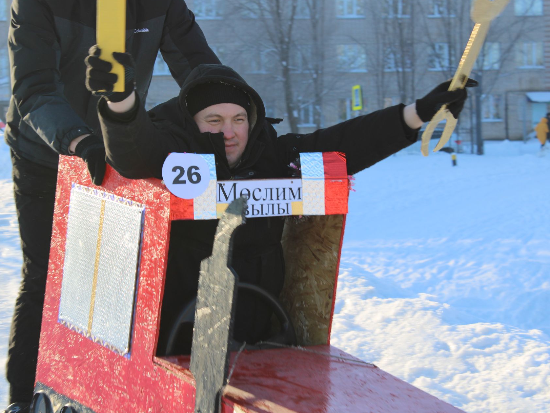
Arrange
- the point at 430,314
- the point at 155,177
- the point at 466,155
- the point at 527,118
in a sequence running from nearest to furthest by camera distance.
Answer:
the point at 155,177 → the point at 430,314 → the point at 466,155 → the point at 527,118

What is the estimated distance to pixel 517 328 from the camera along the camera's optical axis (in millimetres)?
3689

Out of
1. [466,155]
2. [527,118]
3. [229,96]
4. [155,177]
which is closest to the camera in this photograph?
[155,177]

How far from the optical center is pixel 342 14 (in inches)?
1257

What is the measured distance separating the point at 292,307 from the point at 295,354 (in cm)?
37

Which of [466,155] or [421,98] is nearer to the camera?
[421,98]

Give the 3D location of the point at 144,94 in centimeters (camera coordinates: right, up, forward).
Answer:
(-51, 44, 260)

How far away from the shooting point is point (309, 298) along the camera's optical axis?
2.26 metres

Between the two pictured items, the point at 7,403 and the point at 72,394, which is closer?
the point at 72,394

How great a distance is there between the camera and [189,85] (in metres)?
2.14

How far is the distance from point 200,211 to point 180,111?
0.56 metres

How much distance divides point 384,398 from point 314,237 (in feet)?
2.42

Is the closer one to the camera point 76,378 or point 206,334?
point 206,334

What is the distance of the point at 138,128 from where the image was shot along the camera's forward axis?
1.80m

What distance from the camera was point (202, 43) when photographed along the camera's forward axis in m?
2.70

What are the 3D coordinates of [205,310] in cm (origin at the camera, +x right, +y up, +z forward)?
(-16, -23, 148)

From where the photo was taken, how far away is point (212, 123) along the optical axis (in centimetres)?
223

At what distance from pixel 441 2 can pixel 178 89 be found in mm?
10685

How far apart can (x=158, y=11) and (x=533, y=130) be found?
33816mm

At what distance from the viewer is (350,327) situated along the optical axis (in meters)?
3.64

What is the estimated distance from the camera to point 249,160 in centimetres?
217

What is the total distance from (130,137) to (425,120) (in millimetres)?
956

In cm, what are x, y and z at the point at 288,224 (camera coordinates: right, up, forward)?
(5, -7, 243)
